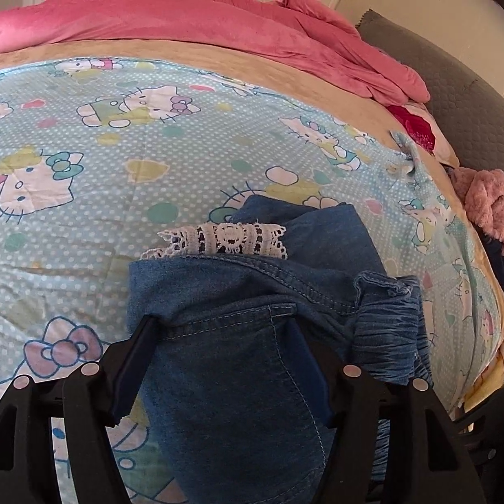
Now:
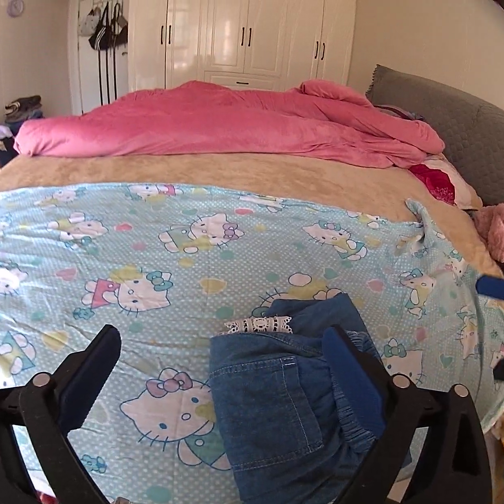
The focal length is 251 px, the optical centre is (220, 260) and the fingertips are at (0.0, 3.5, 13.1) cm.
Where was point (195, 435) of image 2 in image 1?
[117, 451]
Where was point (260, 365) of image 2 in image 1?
[231, 320]
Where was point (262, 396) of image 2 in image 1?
[240, 379]
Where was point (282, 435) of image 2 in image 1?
[289, 453]
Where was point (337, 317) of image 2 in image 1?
[345, 238]
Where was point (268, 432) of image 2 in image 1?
[265, 452]
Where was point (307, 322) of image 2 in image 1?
[306, 238]
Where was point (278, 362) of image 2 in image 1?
[263, 313]
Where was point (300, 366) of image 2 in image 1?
[303, 318]
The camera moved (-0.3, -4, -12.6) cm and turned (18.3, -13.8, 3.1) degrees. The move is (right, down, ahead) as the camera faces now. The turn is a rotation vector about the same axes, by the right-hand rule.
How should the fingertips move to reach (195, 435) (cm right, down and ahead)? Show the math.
Match in image 1: (117, 451)
Lens distortion: significant, but it mostly cancels in the depth
With the camera's turn undone = (117, 451) rotated by (-18.3, 13.8, -3.1) degrees = (173, 605)
Disparity in y = 605 - 435 = 170 px
Pixels from centre = 605 - 260 = 345 px
Depth = (focal length × move down - pixels from centre × move ahead) / disparity = (251 × (-4) - 345 × (-12.6)) / 170 = (-1004 - (-4347)) / 170 = 3343 / 170 = 19.7 cm
Right of the camera ≈ -2.4 cm
Down from the camera ≈ 16.9 cm
Offset = (right, down, depth) - fingertips = (-2.4, 16.9, 19.7) - (0.0, 3.5, 13.1) = (-2.4, 13.4, 6.6) cm
Between the fingers? no
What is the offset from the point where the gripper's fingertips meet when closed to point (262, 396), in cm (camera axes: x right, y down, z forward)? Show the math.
Match in image 1: (240, 379)
Lens distortion: too large to triangulate
Depth ≈ 20.6 cm
Right of the camera ≈ 3.9 cm
Down from the camera ≈ 12.7 cm
Offset = (right, down, depth) - fingertips = (3.9, 12.7, 20.6) - (0.0, 3.5, 13.1) = (3.9, 9.2, 7.5) cm
Between the fingers? no
